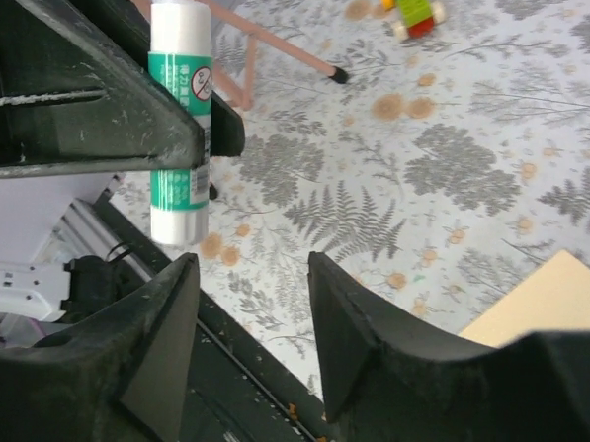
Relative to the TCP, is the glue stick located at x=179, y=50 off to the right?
Nope.
